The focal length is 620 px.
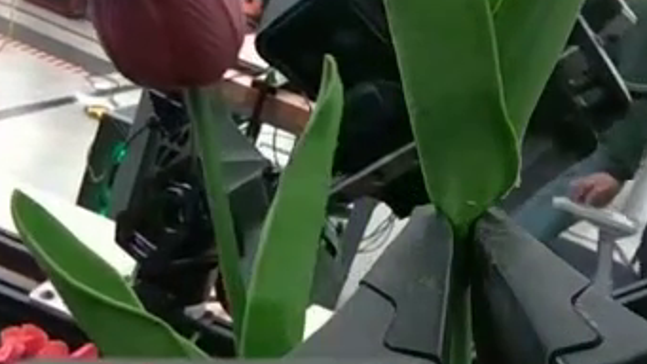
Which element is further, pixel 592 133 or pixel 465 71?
pixel 592 133

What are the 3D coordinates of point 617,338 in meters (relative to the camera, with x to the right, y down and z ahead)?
(0.030, 0.016, 0.060)

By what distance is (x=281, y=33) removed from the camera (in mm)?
260

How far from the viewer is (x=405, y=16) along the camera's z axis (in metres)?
0.099

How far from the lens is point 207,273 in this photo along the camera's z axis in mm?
449

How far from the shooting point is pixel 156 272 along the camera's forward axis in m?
0.438

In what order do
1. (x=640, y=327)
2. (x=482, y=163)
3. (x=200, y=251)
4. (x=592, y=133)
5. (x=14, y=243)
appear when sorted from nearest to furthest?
(x=640, y=327)
(x=482, y=163)
(x=592, y=133)
(x=200, y=251)
(x=14, y=243)

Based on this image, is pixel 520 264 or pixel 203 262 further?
pixel 203 262

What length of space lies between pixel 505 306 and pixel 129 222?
40.8 cm

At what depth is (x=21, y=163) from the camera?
2.596 m

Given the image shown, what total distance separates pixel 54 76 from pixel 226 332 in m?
3.577

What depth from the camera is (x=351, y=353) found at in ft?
0.202

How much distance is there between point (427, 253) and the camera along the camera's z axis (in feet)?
0.276

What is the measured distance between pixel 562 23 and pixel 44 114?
10.847 feet

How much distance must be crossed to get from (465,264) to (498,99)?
0.029 meters

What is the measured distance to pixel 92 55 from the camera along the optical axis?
4266mm

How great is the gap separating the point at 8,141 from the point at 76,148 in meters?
0.267

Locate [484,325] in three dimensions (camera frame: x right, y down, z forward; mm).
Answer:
(22, 19, 83)

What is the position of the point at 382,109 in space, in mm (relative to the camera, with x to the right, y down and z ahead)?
(25, -31, 259)

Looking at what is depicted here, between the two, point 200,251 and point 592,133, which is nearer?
point 592,133

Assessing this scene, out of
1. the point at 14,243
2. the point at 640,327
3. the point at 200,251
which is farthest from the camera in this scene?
the point at 14,243

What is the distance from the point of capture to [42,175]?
256.5cm
